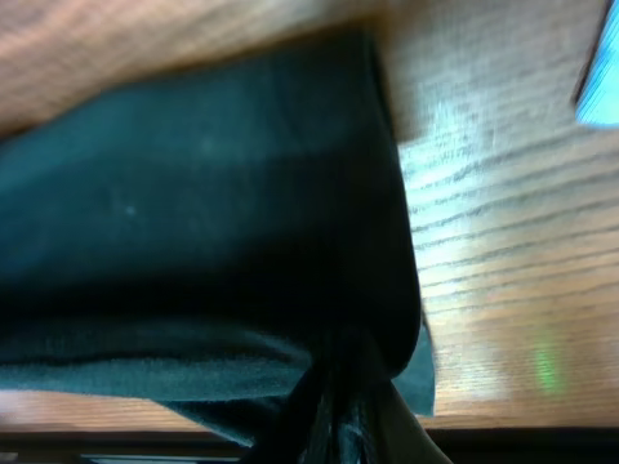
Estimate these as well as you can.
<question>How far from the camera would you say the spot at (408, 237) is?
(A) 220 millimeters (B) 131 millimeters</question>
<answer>(B)</answer>
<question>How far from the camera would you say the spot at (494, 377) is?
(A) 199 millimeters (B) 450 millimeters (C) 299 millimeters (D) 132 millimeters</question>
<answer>(A)</answer>
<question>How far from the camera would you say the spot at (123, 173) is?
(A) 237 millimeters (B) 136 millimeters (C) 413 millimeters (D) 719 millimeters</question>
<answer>(B)</answer>
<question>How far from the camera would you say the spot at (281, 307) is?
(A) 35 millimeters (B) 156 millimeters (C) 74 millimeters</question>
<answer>(B)</answer>
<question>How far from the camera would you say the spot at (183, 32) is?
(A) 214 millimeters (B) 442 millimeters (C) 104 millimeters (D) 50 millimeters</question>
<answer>(C)</answer>
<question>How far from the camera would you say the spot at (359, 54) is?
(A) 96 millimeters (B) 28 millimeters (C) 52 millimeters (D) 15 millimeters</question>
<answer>(A)</answer>
